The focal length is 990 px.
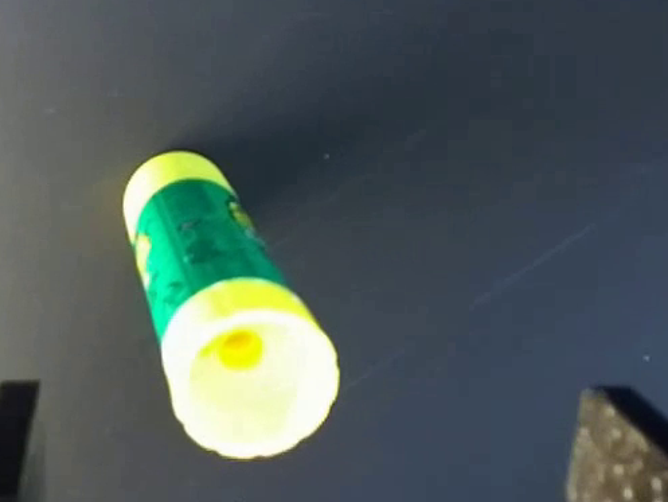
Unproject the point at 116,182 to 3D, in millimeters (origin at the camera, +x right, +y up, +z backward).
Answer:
(-62, 20, -279)

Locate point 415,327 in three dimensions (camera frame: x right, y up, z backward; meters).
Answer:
(0.025, -0.024, -0.322)

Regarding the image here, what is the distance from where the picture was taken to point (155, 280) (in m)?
0.21

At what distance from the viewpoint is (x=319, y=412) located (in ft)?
0.61

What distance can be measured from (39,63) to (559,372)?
19.4 cm

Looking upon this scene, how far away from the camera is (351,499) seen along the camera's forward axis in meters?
0.34

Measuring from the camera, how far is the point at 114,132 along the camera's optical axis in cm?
27.4

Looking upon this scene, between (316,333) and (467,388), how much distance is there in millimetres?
162

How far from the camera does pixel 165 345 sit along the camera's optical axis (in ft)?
0.61

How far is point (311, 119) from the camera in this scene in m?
0.29

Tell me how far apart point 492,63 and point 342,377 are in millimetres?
104

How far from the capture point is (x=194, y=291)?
19.2 centimetres

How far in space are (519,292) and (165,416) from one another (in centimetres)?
11.8

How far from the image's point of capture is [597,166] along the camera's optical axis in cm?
32.0

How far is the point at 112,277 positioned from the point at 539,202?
0.430ft

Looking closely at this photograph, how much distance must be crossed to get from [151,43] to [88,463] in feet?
0.44

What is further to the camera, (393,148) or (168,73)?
(393,148)

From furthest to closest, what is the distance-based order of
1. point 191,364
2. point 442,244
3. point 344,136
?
point 442,244 → point 344,136 → point 191,364

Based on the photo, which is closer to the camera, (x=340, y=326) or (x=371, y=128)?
(x=371, y=128)

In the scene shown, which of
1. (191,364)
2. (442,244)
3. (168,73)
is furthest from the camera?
(442,244)

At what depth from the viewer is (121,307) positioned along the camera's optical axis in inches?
11.51

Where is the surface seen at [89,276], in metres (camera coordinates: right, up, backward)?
(-0.072, -0.007, -0.286)

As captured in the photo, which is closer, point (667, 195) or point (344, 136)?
point (344, 136)
